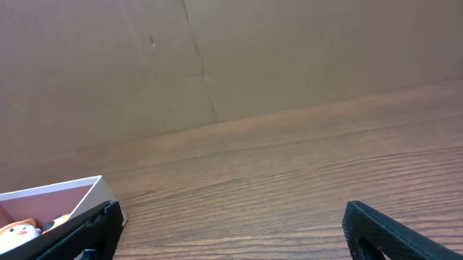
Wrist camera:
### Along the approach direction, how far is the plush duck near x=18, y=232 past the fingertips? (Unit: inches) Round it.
Something like 7 in.

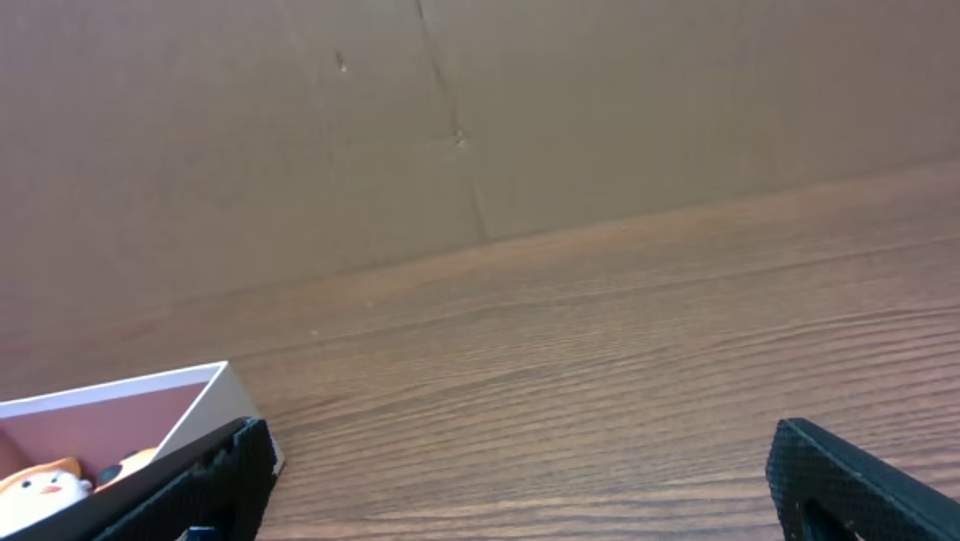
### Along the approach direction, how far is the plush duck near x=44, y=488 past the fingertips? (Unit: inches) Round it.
Something like 7 in.

